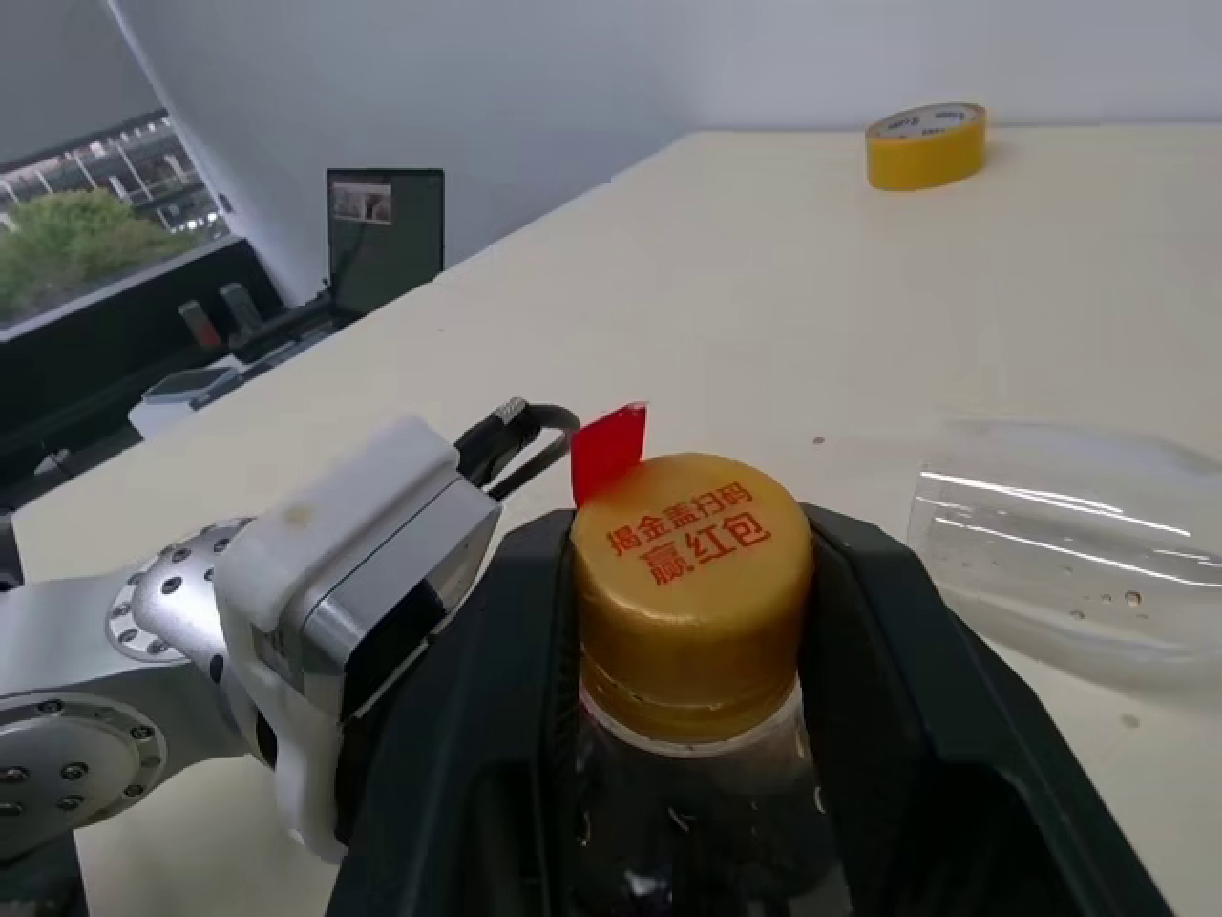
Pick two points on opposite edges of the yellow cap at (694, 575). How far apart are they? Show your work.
Physical size ≈ 3.4 cm
Edges: (685, 456), (708, 739)
Size in the image = √((708 - 685)² + (739 - 456)²) = 284 px
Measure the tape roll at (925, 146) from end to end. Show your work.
Physical size ≈ 8.5 cm
Edges: (868, 149), (984, 144)
Size in the image = √((984 - 868)² + (149 - 144)²) = 116 px
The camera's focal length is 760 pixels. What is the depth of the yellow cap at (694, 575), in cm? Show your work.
Depth = focal length × physical size / size in the image = 760 × 3.4 / 284 = 9.1 cm
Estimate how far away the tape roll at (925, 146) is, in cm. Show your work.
Depth = focal length × physical size / size in the image = 760 × 8.5 / 116 = 55.7 cm
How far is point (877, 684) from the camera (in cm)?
6.6
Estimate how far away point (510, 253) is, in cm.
77.3
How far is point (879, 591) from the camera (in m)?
0.073
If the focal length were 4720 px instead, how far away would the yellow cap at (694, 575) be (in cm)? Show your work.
Depth = focal length × physical size / size in the image = 4720 × 3.4 / 284 = 56.5 cm
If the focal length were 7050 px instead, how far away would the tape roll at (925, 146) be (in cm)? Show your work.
Depth = focal length × physical size / size in the image = 7050 × 8.5 / 116 = 516.6 cm
